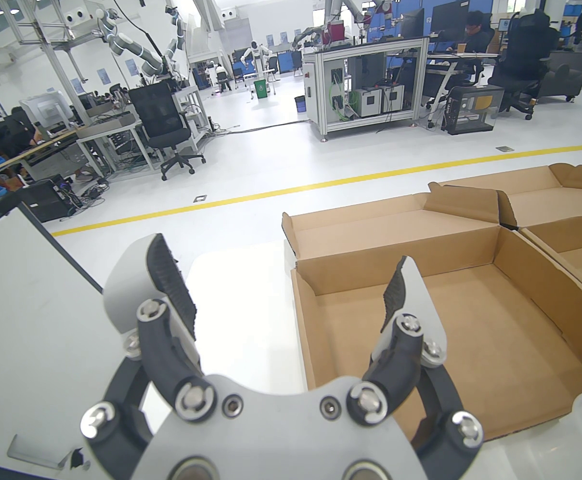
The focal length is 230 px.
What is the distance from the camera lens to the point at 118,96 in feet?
10.712

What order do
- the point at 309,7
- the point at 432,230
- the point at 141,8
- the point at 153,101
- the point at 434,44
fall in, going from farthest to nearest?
the point at 309,7, the point at 141,8, the point at 153,101, the point at 434,44, the point at 432,230

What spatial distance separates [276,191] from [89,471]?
2.056 metres

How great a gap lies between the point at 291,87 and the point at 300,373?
6.103 m

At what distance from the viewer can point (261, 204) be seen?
6.640 ft

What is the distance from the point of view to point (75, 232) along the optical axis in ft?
7.278

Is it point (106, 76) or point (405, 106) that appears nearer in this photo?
point (405, 106)

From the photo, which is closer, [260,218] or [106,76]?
[260,218]

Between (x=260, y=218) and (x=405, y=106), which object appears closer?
(x=260, y=218)

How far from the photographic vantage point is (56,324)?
40.3 centimetres

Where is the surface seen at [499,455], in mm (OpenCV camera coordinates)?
(200, 205, 194)

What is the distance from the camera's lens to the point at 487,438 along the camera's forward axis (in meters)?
0.205

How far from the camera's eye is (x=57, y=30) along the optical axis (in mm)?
2957

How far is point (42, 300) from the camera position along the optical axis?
1.267ft

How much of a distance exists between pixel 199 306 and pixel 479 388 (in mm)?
396

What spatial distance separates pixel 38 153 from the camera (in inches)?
106.48

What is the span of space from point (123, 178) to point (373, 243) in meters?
3.991

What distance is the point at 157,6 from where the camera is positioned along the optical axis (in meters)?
3.674

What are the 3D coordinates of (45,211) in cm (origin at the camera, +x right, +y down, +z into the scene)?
(-296.3, -35.5, 248.0)

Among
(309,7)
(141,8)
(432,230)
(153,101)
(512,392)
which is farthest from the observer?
(309,7)

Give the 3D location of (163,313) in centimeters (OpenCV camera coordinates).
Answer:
(-4.3, 2.5, 7.5)

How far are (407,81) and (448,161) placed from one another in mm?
1420

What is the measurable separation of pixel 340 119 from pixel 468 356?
3.237 m
